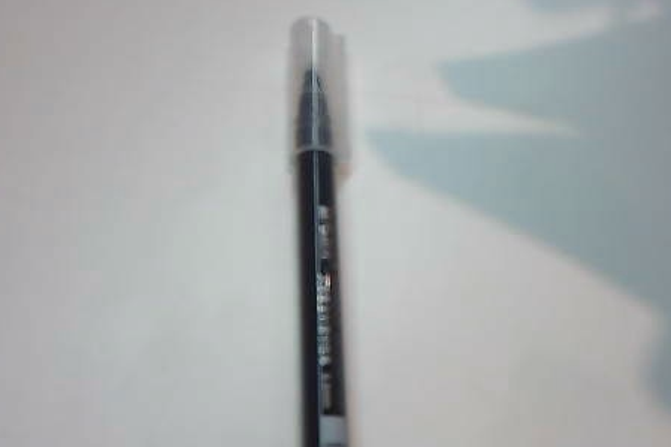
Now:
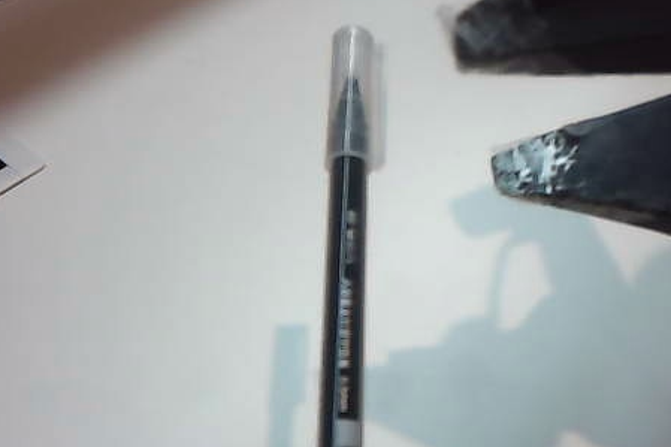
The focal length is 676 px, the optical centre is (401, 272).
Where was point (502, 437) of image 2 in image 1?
[469, 182]
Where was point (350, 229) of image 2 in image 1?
moved
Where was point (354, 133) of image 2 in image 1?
moved
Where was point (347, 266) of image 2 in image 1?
moved
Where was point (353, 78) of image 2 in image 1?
moved
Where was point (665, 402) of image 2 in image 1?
out of view
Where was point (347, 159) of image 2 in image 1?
moved
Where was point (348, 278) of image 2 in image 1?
moved
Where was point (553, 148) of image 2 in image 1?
moved
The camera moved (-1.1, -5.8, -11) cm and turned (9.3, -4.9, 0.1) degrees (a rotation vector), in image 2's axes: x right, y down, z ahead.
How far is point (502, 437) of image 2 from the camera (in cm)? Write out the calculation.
Same point in image 1: (469, 182)
Lens distortion: small
Corrected for the turn = (469, 182) rotated by (-9.3, 4.9, -0.1) degrees = (527, 292)
Disparity in y = 292 - 437 = -145 px
Pixels from centre = 292 - 272 = 20 px
Depth = (focal length * move down - pixels from centre * move ahead) / disparity = (676 * (-5.8) - 20 * (-11)) / (-145) = (-3920.8 - (-220)) / (-145) = -3700.8 / (-145) = 25.5 cm
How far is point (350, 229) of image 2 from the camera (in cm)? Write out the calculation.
Same point in image 1: it moved, so can't triangulate
Depth ≈ 12.8 cm
